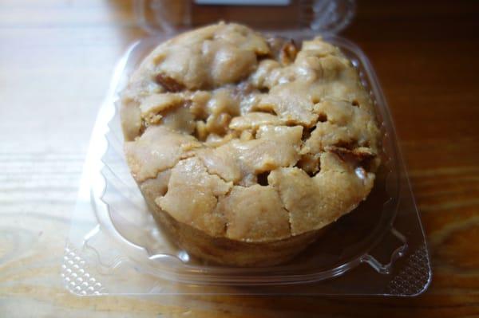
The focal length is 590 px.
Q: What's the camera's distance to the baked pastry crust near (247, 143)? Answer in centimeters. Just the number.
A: 22.0
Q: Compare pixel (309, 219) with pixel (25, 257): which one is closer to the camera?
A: pixel (309, 219)
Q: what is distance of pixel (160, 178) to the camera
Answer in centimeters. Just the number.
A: 21.9
